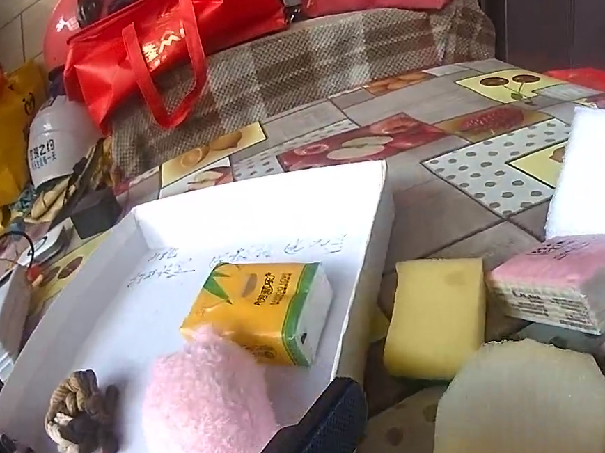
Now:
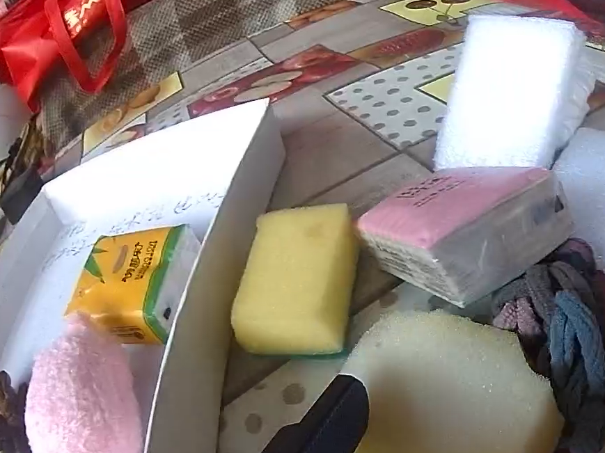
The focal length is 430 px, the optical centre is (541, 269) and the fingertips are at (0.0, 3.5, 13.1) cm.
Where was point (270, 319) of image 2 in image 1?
[418, 349]
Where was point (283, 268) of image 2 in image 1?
[426, 308]
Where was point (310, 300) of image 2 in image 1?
[453, 335]
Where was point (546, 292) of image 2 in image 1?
out of view
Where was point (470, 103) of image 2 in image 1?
[578, 182]
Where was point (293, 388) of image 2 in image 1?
[432, 408]
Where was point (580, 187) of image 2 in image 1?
out of view
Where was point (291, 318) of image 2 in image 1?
[436, 349]
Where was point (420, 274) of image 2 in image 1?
[559, 312]
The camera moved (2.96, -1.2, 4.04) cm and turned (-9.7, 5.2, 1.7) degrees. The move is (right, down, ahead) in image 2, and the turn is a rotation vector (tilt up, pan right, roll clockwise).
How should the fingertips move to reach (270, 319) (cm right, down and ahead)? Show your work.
Same point in image 1: (418, 349)
Lens distortion: too large to triangulate
Depth ≈ 12.1 cm
Right of the camera ≈ -9.0 cm
Down from the camera ≈ 1.7 cm
Offset = (right, down, depth) - fingertips = (-9.0, 1.7, 12.1) - (0.0, 3.5, 13.1) = (-9.0, -1.8, -1.0) cm
Would closing now pinch that exact spot? no
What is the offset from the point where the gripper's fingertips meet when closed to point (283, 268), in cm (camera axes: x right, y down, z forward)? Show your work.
Same point in image 1: (426, 308)
Lens distortion: too large to triangulate
Depth ≈ 13.4 cm
Right of the camera ≈ -9.3 cm
Down from the camera ≈ 0.0 cm
Offset = (right, down, depth) - fingertips = (-9.3, 0.0, 13.4) - (0.0, 3.5, 13.1) = (-9.3, -3.5, 0.3) cm
Would closing now pinch that exact spot? no
